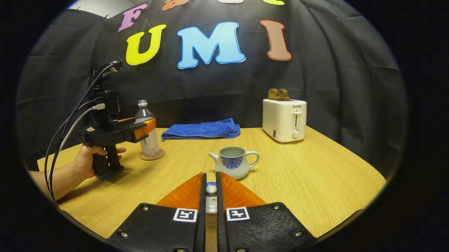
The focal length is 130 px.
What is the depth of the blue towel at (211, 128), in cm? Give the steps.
Actual size ≈ 34.3 cm
Opposite edges: (166, 131), (239, 127)
Size in the image = √((239 − 166)² + (131 − 127)²) = 73 px
Depth = focal length × actual size ÷ size in the image = 130 × 34.3 ÷ 73 = 61.1 cm
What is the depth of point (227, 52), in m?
0.589
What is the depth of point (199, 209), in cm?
7.2
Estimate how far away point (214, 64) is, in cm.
61.1
